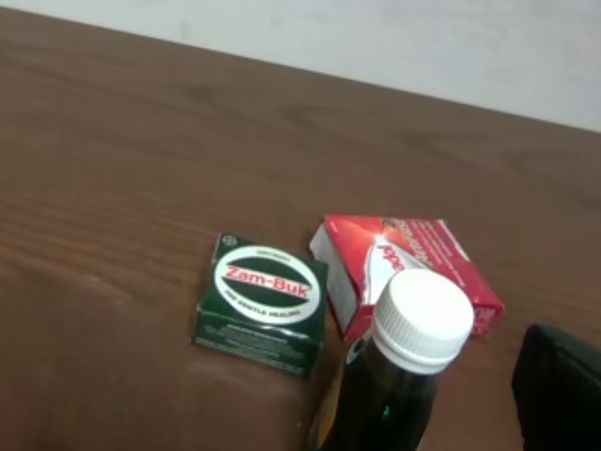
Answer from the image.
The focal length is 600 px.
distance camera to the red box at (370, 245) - 34cm
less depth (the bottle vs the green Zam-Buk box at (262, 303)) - the bottle
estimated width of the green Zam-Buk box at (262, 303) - 6cm
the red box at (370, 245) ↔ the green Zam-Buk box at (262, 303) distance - 8cm
